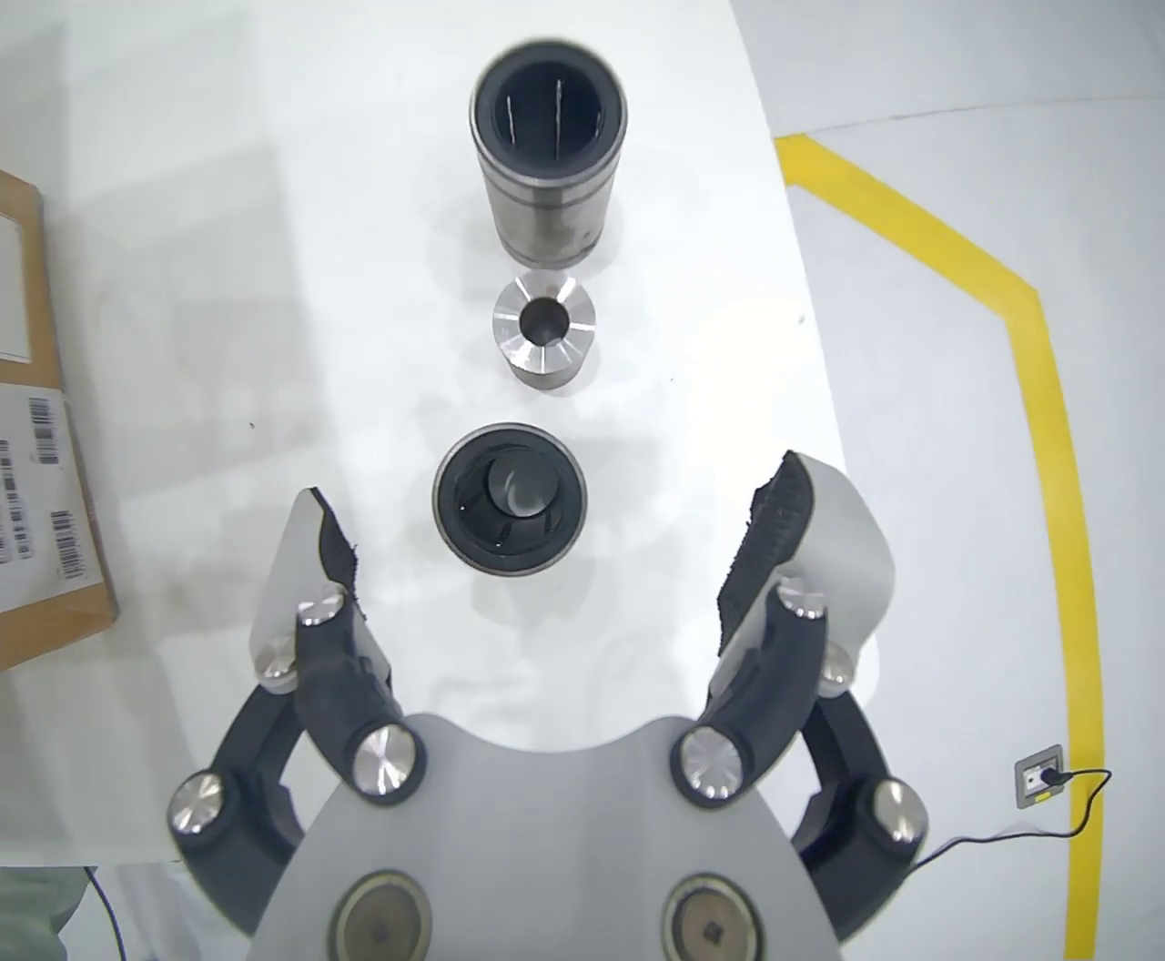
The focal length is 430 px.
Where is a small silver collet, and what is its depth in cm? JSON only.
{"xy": [545, 330], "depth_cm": 15.8}
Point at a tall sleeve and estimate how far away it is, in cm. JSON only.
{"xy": [549, 175], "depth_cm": 13.4}
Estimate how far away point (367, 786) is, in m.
0.053
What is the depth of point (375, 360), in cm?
20.7
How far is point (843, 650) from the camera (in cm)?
7.8
